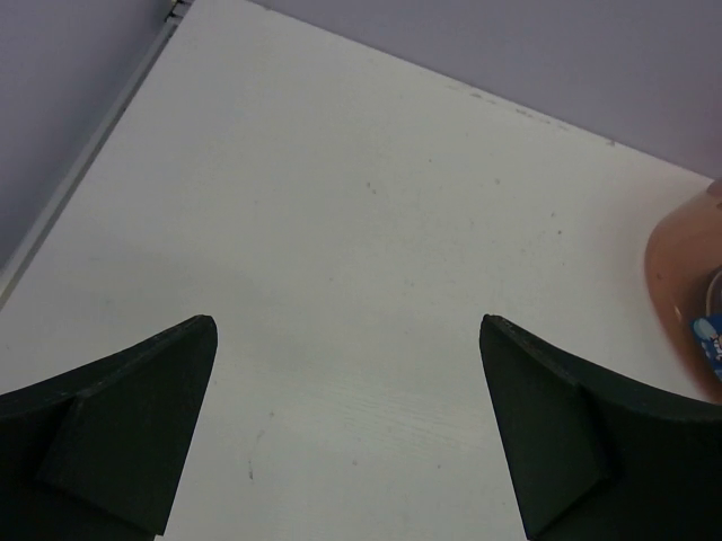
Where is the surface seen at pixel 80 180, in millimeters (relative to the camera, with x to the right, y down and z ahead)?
(-305, -103, 469)

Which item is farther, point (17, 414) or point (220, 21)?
point (220, 21)

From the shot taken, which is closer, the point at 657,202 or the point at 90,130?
the point at 90,130

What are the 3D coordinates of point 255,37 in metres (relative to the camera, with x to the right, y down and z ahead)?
(-0.150, -0.330, 0.603)

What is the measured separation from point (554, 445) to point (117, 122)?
1.870ft

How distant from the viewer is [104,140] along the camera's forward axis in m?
0.49

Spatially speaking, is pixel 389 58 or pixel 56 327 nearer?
pixel 56 327

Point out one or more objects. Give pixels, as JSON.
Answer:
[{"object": "small blue sticker", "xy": [707, 338]}]

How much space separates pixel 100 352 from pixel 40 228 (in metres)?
0.15

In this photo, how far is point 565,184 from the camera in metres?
0.64

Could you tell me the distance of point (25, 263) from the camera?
42.1cm

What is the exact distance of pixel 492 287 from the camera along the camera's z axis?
0.54 metres

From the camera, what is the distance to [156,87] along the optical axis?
1.743 ft

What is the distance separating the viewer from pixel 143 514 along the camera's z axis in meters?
0.10

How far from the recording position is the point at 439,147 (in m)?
0.61

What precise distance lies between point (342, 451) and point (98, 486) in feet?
1.19

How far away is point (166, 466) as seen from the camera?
113 millimetres

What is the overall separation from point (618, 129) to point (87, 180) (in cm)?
72.1
